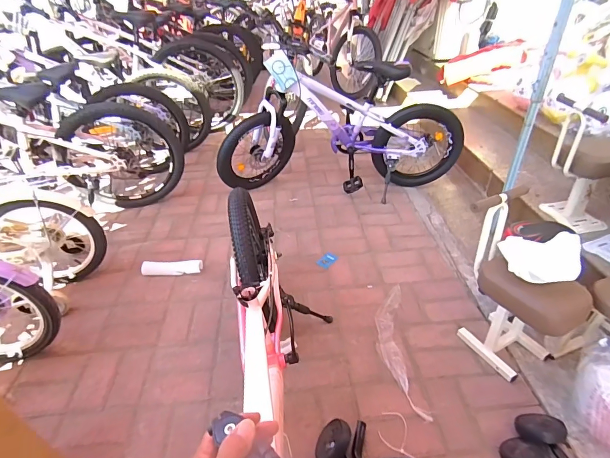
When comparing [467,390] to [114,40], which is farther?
[114,40]

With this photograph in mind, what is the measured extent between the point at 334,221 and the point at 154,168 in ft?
3.76

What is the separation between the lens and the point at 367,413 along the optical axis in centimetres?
98.9

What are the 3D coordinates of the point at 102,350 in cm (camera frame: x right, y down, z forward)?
(-65.4, 39.1, 117.7)

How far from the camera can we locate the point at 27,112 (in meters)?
1.41

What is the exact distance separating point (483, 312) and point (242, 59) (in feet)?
7.33

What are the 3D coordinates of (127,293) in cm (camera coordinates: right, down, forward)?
(-67.9, 24.6, 139.2)

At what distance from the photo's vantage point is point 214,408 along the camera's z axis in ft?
3.27

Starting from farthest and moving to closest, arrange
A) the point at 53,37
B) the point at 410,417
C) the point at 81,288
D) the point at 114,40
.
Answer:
1. the point at 114,40
2. the point at 53,37
3. the point at 81,288
4. the point at 410,417

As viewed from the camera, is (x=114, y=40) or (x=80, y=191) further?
(x=114, y=40)

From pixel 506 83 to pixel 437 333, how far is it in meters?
1.72

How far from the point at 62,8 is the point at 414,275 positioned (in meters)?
2.39

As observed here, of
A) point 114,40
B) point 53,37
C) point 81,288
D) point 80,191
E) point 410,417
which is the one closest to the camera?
point 410,417

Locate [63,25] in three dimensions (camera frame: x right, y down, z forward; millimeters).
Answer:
(-1389, -1168, 2096)

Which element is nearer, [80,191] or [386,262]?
[386,262]

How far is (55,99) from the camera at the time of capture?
5.535 ft

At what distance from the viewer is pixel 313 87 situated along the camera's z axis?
1630mm

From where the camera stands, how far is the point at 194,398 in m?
1.03

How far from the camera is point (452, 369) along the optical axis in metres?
1.10

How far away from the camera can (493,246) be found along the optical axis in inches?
42.63

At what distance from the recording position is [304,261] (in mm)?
1508

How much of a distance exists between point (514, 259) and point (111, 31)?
2.65 m

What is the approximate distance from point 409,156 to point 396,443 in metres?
1.33
